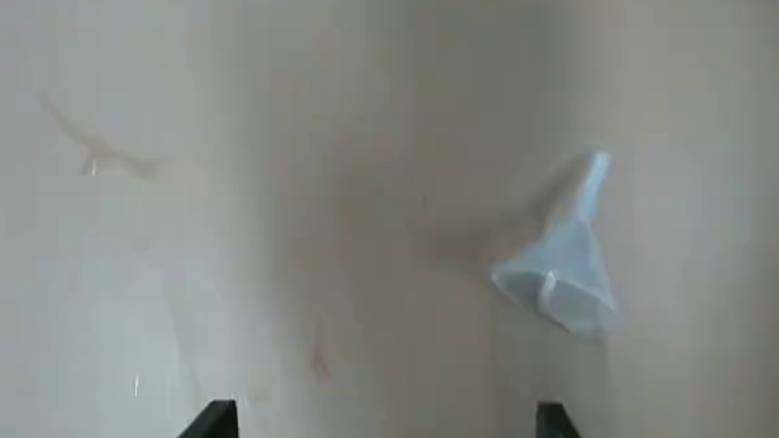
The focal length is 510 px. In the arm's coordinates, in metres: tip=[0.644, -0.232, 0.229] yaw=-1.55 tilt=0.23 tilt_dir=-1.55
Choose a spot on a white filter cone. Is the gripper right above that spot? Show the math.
White filter cone: pixel (556, 276)
Spot straight below the gripper: (339, 275)
Gap right in the image ≈ 0.177 m
Gap up in the image ≈ -0.010 m
Image right, in the arm's axes = (cos(yaw), sin(yaw)) = (cos(-1.55), sin(-1.55)) = (0.021, -1.000)
Image up, in the arm's axes = (-sin(yaw), cos(yaw)) = (1.000, 0.021)
Move = gap right · image right + gap up · image up = 0.177 · (0.021, -1.000) + (-0.010) · (1.000, 0.021) = (-0.006, -0.177) m
New position = tip + move = (0.644, -0.232) + (-0.006, -0.177) = (0.638, -0.409) m
Distance to move = √((-0.006)² + (-0.177)²) = 0.177 m
Lined up (within 0.02 m)? 0.177 ≥ 0.02, so no
